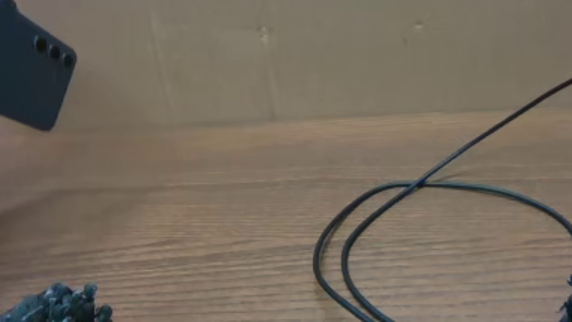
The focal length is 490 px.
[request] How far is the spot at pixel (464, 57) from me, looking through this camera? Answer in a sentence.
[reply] Its depth is about 56.8 centimetres.
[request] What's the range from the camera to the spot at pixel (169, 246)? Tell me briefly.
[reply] Roughly 44.4 centimetres.
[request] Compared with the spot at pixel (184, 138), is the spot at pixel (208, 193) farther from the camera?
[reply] no
